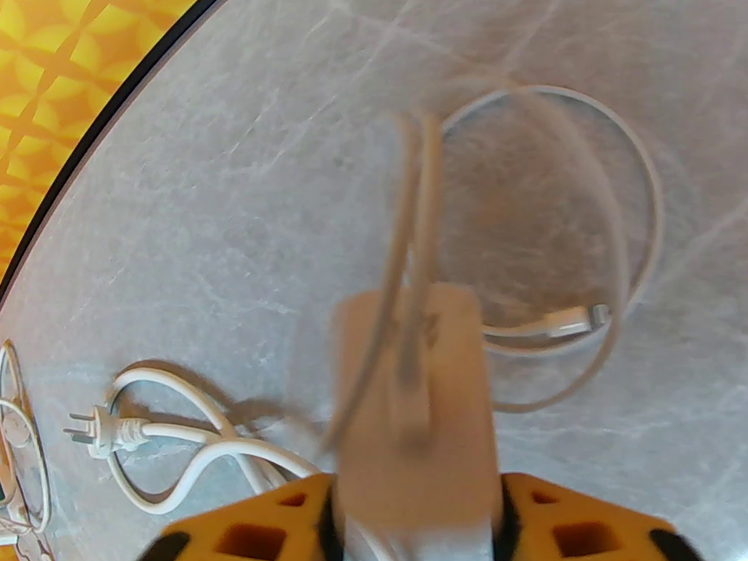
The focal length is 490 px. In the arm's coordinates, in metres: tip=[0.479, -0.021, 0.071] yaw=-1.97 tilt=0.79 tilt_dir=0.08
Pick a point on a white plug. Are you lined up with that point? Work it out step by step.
White plug: at (415, 392)
Where the gripper would land if lowered straight down: (417, 480)
Gap right in the image ≈ 0.003 m
Gap up in the image ≈ 0.020 m
Image right, in the arm's axes = (cos(yaw), sin(yaw)) = (cos(-1.97), sin(-1.97)) = (-0.389, -0.921)
Image up, in the arm's axes = (-sin(yaw), cos(yaw)) = (0.921, -0.389)
Move = gap right × image right + gap up × image up = 0.003 × (-0.389, -0.921) + 0.020 × (0.921, -0.389) = (0.017, -0.011) m
Target = tip + move = (0.479, -0.021) + (0.017, -0.011) = (0.496, -0.032) m
Distance to move = √(0.017² + (-0.011)²) = 0.02025 m
Lined up (within 0.02 m)? 0.02025 ≥ 0.02, so no
